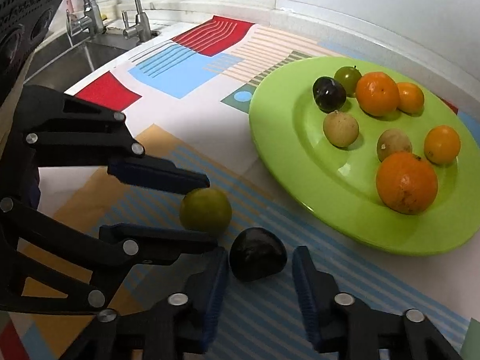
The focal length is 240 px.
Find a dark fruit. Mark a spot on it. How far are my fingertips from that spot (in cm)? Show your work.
Where the fingertips would meet: at (262, 254), depth ≈ 12.9 cm
Dark fruit: at (258, 259), depth ≈ 10.8 cm
Ahead = object depth - fingertip depth = 10.8 - 12.9 = -2.1 cm
Right of the fingertips ≈ -0.2 cm
Down from the fingertips ≈ -0.4 cm
Total distance = sqrt(ahead^2 + right^2 + down^2) = sqrt((-2.1)^2 + (-0.2)^2 + (-0.4)^2) = 2.1 cm
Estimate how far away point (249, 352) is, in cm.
10.2
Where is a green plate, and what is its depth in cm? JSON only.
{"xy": [280, 157], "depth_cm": 15.1}
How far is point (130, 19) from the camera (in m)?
0.435
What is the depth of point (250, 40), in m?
0.285
